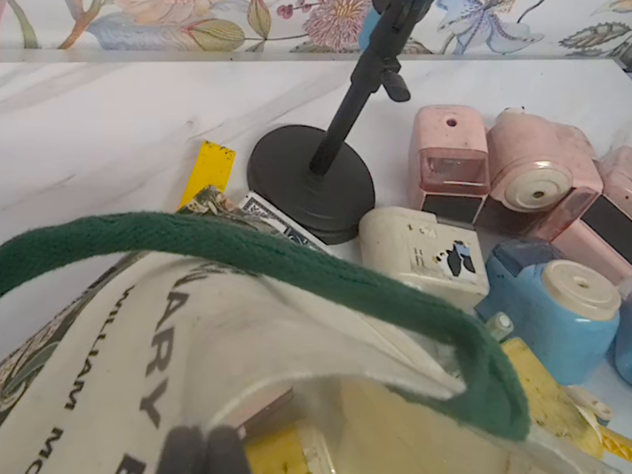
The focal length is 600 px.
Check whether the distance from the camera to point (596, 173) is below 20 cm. No.
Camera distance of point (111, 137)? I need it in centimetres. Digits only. 46.8
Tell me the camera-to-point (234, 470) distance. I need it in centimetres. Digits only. 8.9
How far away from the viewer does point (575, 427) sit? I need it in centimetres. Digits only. 43.1
